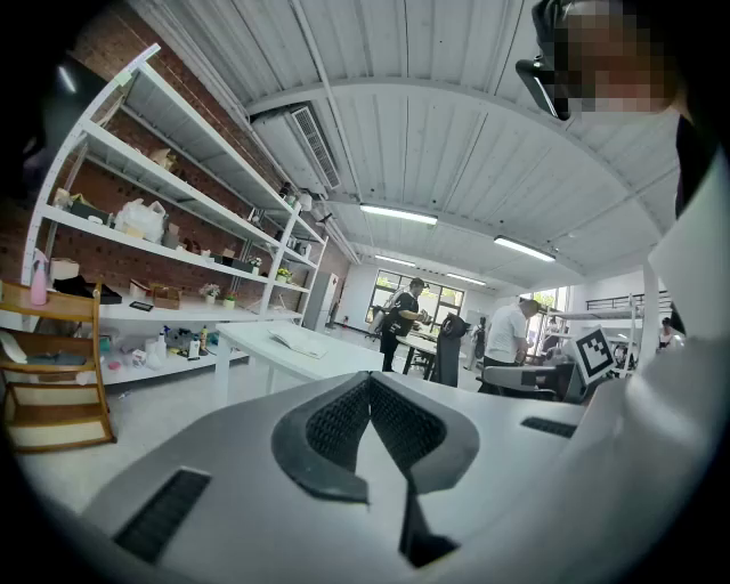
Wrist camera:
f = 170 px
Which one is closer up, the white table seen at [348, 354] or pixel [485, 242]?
the white table seen at [348, 354]

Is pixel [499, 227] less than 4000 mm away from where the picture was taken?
yes

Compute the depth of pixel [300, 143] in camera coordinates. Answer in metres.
1.602 m

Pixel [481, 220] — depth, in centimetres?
248.3 cm

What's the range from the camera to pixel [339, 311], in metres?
5.643 m

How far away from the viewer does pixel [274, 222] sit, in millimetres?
2334 mm

